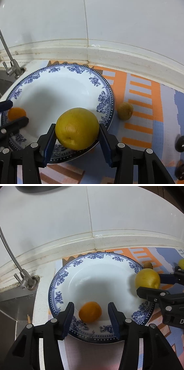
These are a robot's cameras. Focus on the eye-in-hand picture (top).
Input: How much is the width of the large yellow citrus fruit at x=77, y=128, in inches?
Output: around 1.8 inches
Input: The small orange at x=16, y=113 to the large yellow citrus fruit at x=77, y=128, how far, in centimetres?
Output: around 11.6 centimetres
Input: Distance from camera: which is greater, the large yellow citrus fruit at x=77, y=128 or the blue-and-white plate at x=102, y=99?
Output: the blue-and-white plate
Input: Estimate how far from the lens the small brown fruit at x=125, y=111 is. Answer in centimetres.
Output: around 13.5 centimetres
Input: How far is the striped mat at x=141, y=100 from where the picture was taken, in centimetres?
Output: around 16.3 centimetres
